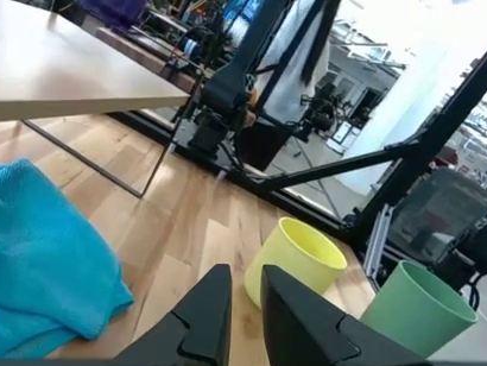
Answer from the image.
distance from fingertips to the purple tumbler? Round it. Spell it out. Thirty-four centimetres.
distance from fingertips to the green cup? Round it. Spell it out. Thirty-two centimetres.
